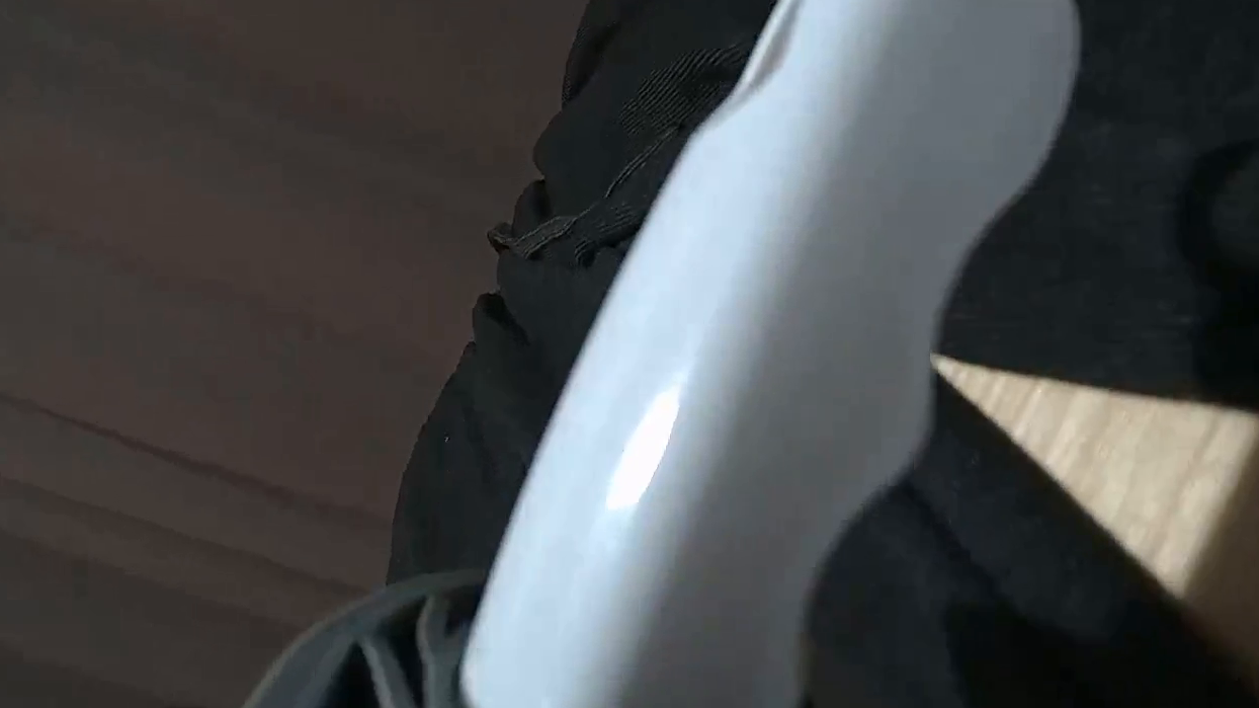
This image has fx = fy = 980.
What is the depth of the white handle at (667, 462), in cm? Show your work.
Real span ≈ 2.6 cm
Edge pixels: (556, 412), (836, 540)
Span in the image = sqrt((836 - 556)^2 + (540 - 412)^2) = 308 px
Distance = focal length * real span / span in the image = 980 * 2.6 / 308 = 8.3 cm
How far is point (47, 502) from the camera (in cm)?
113.1
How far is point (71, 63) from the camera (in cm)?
105.8
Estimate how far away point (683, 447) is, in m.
0.080
